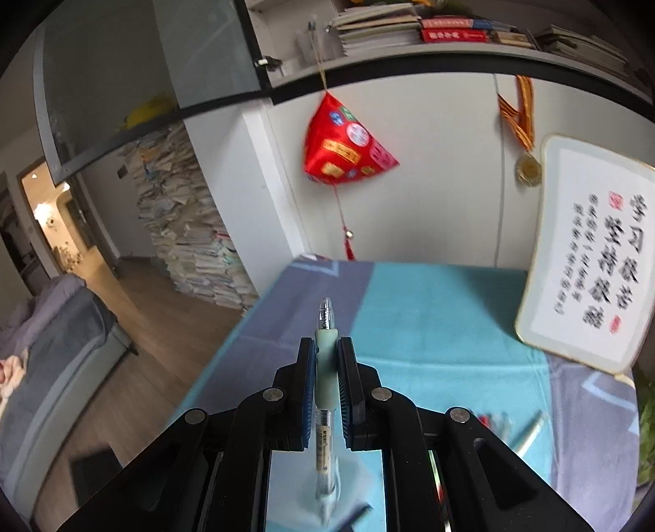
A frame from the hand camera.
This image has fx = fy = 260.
Farther one, the point at (442, 170) or the point at (169, 337)?
The point at (169, 337).
If I'm looking through this camera, how far away is the point at (366, 239)? Use millimeters. A rough figure will do.
654mm.
Distance of the point at (365, 111) from the lens? Use millimeters. A rough figure will do.
455mm.
Of the point at (182, 145) and the point at (408, 119), is the latter farther from the camera?
No.
Distance, the point at (365, 111) to the point at (432, 389)? Use millimeters. A rough figure will do.
503mm.
Tell me the distance from the viewpoint to the point at (432, 389). Use millimeters. A rough figure will do.
224mm.
How far does the point at (182, 145) sit from the point at (366, 239)? Use millimeters. A rough figure will do.
735mm.
Tell me the distance between the point at (169, 337) and the point at (442, 170). Use millimeters. A rough figure will do.
1450mm.
